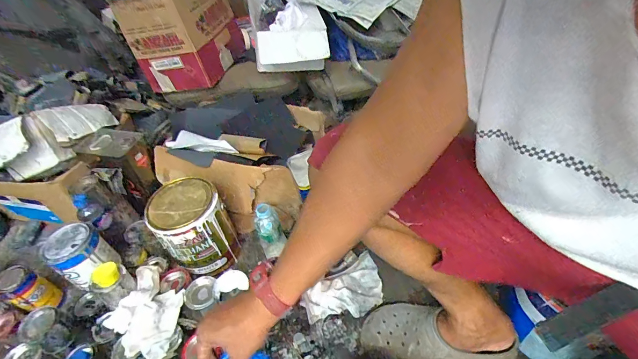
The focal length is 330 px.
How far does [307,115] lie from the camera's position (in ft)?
3.379

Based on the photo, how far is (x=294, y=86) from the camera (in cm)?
110.3

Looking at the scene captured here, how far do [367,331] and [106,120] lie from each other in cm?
91.0

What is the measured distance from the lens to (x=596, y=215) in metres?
0.264

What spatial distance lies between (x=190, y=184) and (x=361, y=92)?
1.974 ft

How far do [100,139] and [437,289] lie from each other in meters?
0.907

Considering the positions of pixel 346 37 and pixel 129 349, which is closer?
pixel 129 349

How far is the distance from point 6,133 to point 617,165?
111.0 centimetres

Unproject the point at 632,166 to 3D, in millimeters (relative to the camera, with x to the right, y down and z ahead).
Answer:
(202, -8, 211)

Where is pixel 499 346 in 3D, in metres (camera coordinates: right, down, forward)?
(0.323, 0.299, 0.585)

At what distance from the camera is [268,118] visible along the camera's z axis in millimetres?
1113

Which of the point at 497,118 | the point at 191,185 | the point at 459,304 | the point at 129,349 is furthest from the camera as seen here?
the point at 191,185

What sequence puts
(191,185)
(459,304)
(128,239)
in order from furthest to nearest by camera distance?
(128,239) > (191,185) > (459,304)

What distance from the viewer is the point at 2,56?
1191 millimetres

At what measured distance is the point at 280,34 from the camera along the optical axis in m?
0.927

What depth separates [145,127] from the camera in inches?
44.12

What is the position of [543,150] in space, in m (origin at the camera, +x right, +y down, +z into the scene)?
(0.177, -0.023, 0.259)

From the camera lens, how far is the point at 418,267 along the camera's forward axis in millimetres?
507

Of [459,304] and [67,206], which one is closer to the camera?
[459,304]

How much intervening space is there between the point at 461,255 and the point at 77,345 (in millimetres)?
765

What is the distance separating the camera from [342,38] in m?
1.067

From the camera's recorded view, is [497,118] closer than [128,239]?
Yes

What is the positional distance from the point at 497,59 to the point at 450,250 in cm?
27.5
